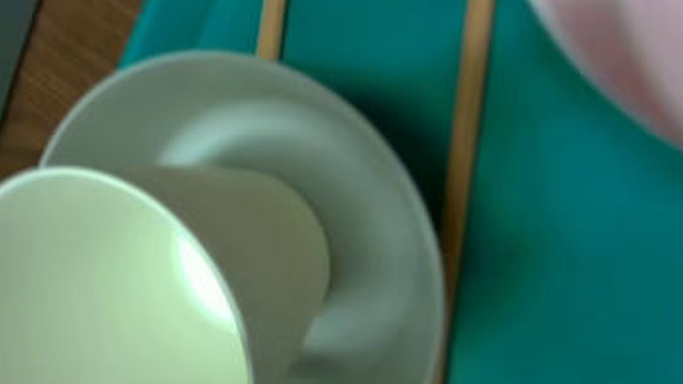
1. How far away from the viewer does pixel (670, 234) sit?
6.6 inches.
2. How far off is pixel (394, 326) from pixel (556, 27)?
3.5 inches.
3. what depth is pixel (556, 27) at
5.9 inches.
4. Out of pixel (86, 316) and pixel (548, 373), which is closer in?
Pixel (86, 316).
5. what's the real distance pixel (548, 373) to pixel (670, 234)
2.0 inches.
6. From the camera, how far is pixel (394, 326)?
7.0 inches.
